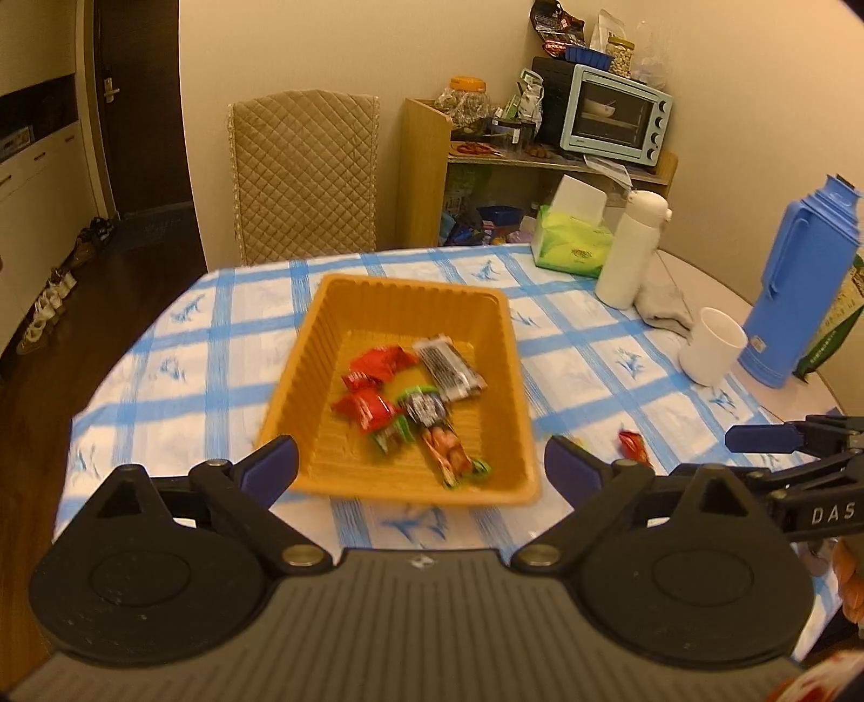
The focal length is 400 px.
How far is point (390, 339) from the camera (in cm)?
48.1
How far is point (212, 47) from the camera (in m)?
0.86
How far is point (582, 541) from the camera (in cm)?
6.1
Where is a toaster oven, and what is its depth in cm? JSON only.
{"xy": [616, 116], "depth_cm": 109.9}
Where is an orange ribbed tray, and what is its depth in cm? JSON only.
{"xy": [335, 346], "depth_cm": 44.8}
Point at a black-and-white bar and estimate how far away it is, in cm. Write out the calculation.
Pixel: (449, 368)
Edge pixels: (432, 377), (462, 357)
Size in pixels = √((462 - 432)² + (377 - 357)²) = 36 px
Actual size ≈ 3.9 cm
Depth = focal length × actual size / size in pixels = 400 × 3.9 / 36 = 43.3 cm
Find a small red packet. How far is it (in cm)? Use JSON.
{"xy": [635, 447], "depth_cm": 36.6}
